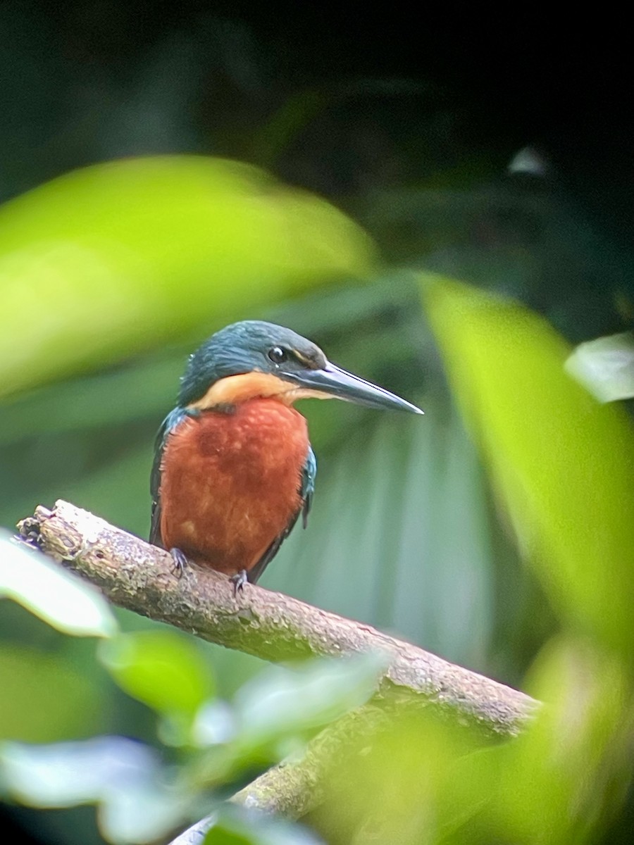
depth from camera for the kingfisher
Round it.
In camera coordinates, the kingfisher has a depth of 53 cm.
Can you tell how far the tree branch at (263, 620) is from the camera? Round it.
From where the picture was taken, the tree branch at (263, 620) is about 49 cm away.
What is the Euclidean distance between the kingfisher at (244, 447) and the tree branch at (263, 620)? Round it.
The 3D distance between the kingfisher at (244, 447) and the tree branch at (263, 620) comes to 8 cm.
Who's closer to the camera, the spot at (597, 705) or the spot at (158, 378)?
Of the spot at (597, 705) and the spot at (158, 378), the camera is closer to the spot at (597, 705).
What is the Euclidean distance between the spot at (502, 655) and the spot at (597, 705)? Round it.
As the crow flies, the spot at (502, 655) to the spot at (597, 705) is 14 cm.
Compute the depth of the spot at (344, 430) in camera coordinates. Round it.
The estimated depth of the spot at (344, 430) from the camera is 51 cm.
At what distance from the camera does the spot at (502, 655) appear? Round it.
Measured from the camera, the spot at (502, 655) is 47 cm away.
